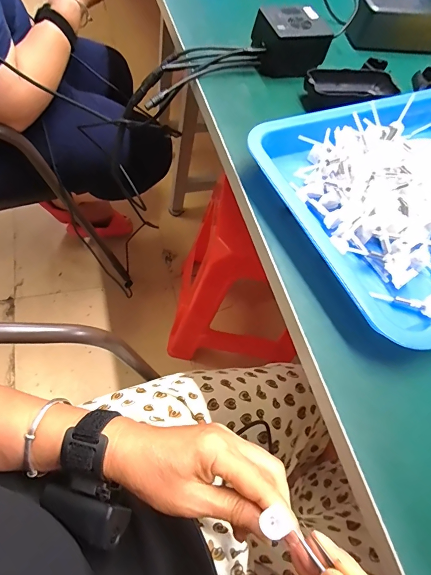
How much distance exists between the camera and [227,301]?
1.15 m

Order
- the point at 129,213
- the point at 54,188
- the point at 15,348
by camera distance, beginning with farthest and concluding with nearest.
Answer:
the point at 129,213
the point at 15,348
the point at 54,188

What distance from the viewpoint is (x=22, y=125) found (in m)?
0.59

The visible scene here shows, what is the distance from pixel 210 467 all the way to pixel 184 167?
1.08 metres

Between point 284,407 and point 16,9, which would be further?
point 16,9

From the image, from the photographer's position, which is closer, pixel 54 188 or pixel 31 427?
pixel 31 427

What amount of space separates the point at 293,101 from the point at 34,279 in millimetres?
962

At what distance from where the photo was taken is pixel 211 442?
23.6cm

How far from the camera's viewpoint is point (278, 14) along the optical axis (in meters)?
0.47

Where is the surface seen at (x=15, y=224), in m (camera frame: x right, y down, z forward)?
(-0.711, -0.220, 1.163)

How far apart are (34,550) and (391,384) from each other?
0.29 meters

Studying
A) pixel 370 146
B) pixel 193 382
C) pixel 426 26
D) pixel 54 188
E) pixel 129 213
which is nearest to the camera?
pixel 370 146

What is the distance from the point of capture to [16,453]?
258 mm

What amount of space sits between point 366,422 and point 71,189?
2.378 feet

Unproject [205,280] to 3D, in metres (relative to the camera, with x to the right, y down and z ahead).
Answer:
(-0.029, -0.010, 0.740)

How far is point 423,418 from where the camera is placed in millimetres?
288

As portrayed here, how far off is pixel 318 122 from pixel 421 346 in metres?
0.25

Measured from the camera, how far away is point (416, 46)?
0.58 meters

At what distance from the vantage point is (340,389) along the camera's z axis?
0.928ft

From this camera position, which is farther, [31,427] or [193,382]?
[193,382]

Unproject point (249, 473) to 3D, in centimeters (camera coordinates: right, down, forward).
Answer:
(2.0, 12.4, 22.9)

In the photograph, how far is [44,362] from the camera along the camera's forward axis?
3.113ft

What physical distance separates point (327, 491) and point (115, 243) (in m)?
0.88
